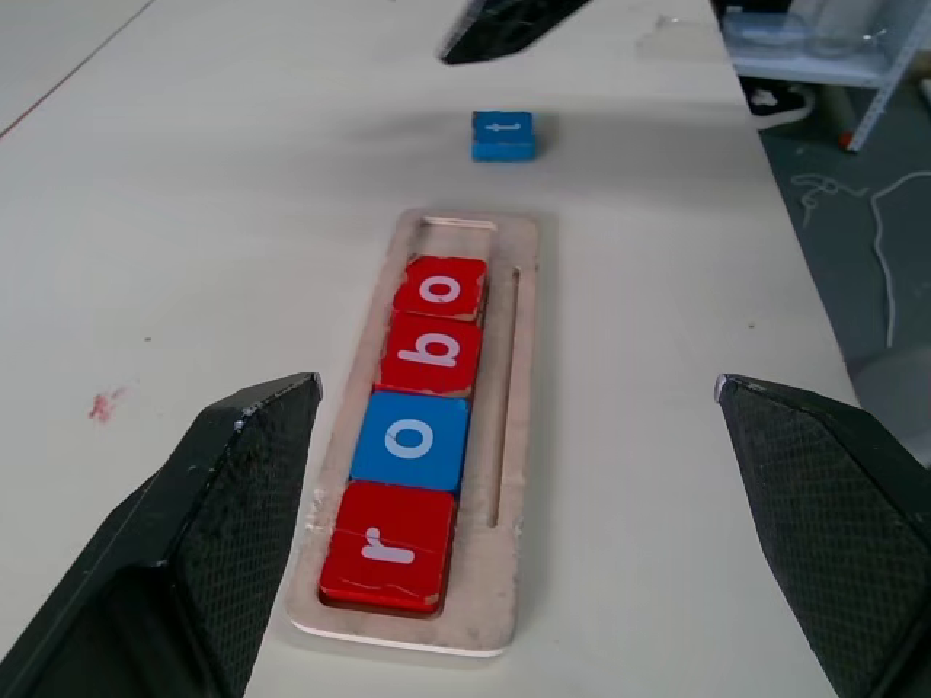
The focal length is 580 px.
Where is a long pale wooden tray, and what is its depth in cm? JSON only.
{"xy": [473, 626], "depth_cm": 14.3}
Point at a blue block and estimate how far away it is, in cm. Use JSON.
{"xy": [412, 439], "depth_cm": 17.0}
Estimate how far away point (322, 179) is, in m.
0.27
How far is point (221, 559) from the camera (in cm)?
6.6
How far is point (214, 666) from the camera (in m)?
0.07
